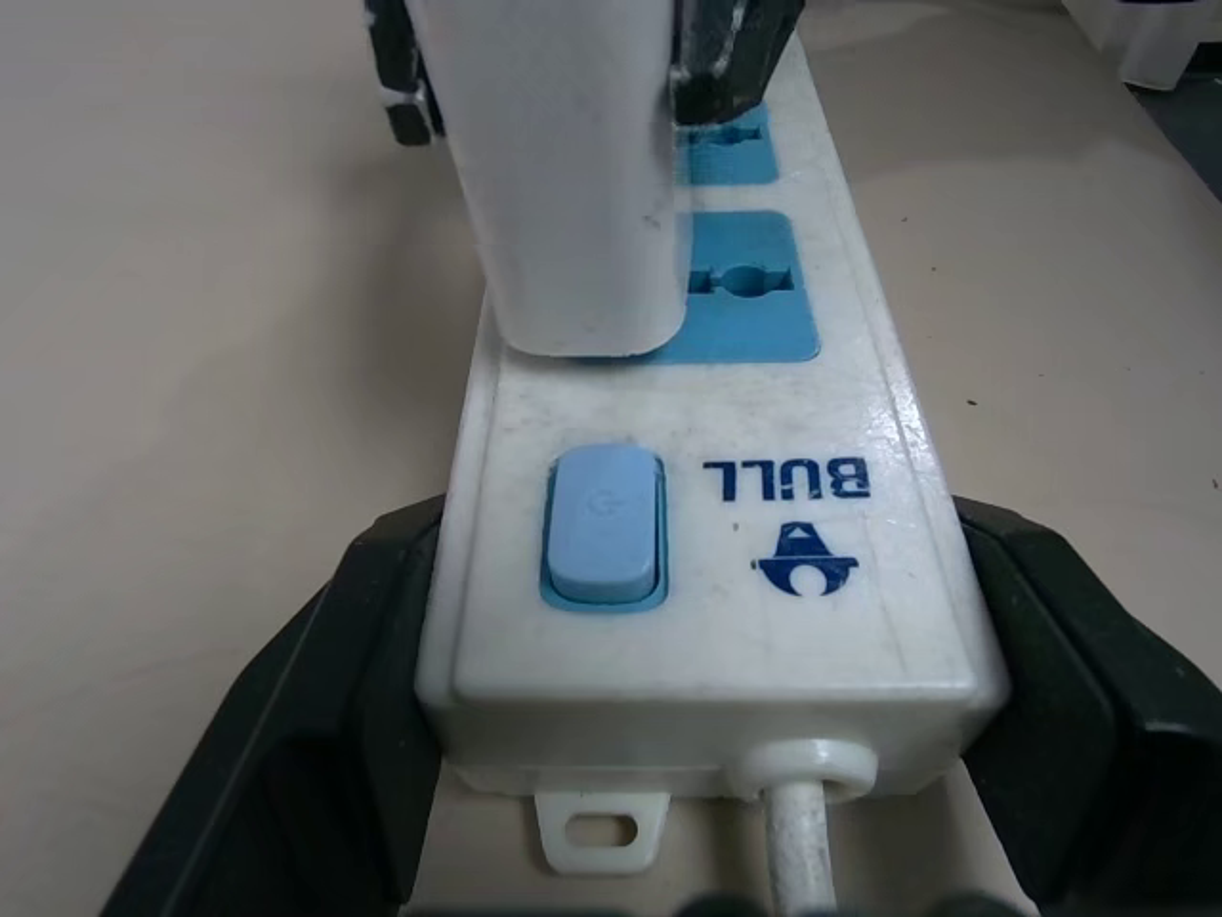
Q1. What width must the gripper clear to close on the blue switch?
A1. In reality, the blue switch is 1.1 centimeters wide.

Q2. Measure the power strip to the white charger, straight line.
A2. The distance separating the power strip and the white charger is roughly 4.0 centimeters.

